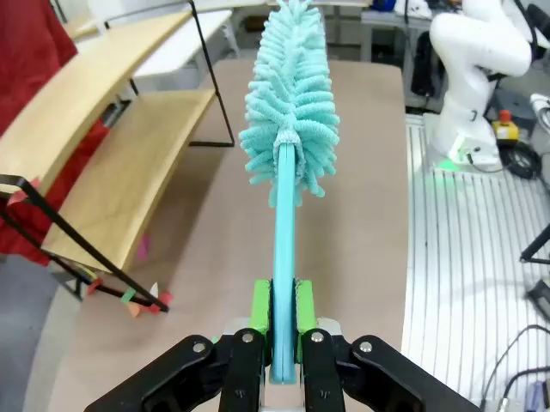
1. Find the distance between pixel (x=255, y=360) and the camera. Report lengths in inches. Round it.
approx. 4 in
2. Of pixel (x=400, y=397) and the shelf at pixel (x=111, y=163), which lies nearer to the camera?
pixel (x=400, y=397)
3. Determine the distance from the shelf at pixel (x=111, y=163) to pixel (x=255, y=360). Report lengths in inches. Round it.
approx. 20 in
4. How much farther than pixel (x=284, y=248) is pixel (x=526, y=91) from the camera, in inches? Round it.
approx. 68 in
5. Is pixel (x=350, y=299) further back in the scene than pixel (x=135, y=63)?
yes
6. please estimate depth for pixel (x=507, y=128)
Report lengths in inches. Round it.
approx. 29 in
